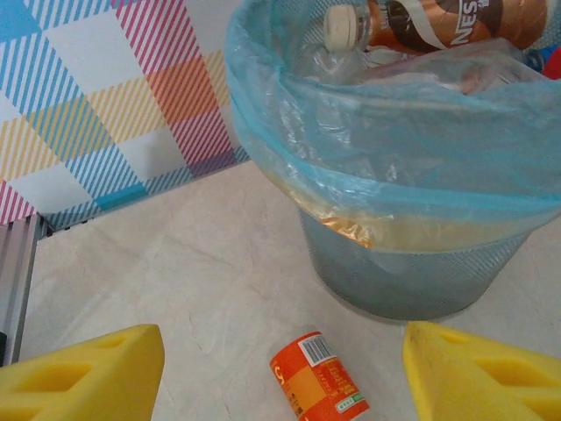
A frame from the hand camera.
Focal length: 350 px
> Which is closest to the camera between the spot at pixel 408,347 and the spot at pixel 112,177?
the spot at pixel 408,347
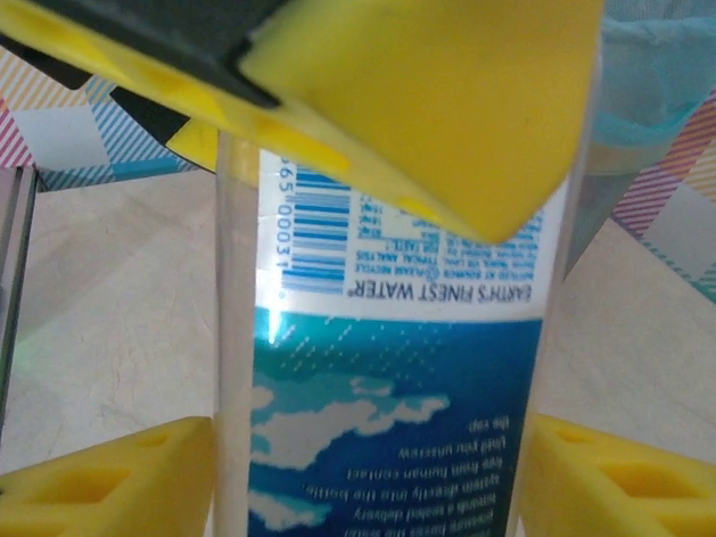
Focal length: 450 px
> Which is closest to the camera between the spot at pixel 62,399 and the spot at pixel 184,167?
the spot at pixel 62,399
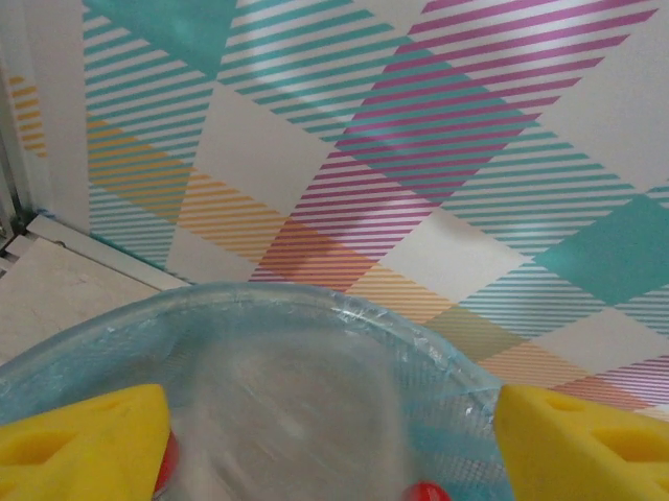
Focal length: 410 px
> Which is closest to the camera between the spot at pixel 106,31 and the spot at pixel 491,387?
the spot at pixel 491,387
